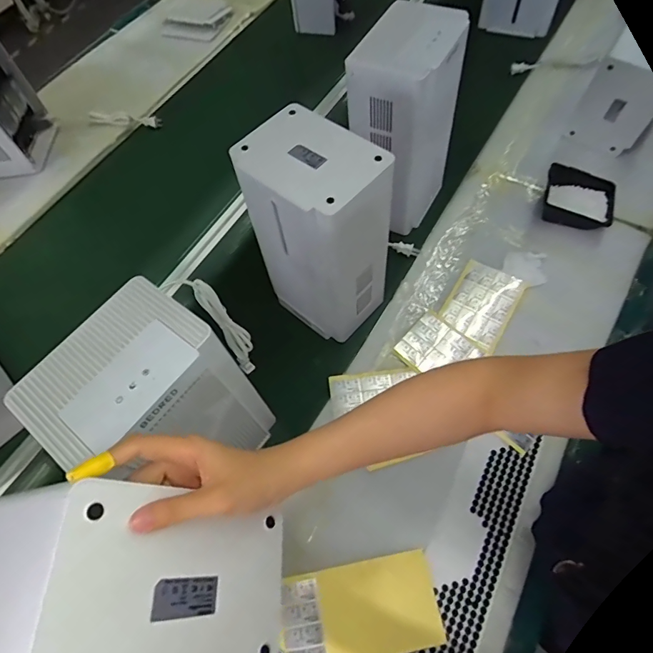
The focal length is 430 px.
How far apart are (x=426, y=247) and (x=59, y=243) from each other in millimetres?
1200

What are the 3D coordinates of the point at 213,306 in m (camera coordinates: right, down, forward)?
(-0.167, -0.029, 0.640)

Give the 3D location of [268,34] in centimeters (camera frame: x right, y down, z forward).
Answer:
(-18.5, -92.8, 137.5)

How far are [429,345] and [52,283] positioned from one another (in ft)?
4.305

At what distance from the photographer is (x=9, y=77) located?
1.075m

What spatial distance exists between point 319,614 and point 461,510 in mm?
260

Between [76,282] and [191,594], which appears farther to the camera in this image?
[76,282]

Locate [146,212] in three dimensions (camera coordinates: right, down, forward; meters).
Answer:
(-0.616, -0.391, 1.483)

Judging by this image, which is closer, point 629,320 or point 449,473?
point 449,473

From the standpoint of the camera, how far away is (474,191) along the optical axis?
3.133 feet

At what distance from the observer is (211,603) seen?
0.319 m

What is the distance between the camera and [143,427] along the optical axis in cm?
43.7

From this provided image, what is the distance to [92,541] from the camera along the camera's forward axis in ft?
0.891

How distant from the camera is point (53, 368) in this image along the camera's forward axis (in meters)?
0.454

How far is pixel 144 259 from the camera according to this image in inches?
59.05

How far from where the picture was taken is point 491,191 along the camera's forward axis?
920mm

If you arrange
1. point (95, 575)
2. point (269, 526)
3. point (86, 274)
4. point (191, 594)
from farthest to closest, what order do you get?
point (86, 274) > point (269, 526) > point (191, 594) > point (95, 575)

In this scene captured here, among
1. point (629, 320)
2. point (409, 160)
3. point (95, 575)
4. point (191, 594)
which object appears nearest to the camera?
point (95, 575)

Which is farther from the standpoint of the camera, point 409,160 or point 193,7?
point 193,7

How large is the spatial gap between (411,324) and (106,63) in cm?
120.5

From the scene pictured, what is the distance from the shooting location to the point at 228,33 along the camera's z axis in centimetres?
132.4

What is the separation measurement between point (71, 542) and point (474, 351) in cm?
69.0

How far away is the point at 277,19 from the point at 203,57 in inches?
10.76
